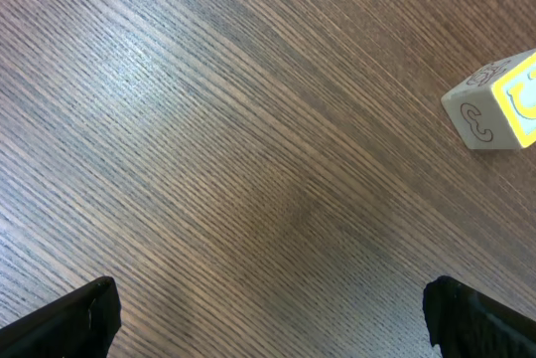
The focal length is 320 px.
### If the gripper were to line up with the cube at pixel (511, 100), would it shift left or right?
right

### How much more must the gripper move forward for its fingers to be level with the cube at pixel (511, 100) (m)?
0.055 metres

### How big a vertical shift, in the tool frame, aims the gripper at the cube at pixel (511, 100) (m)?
up by 0.045 metres

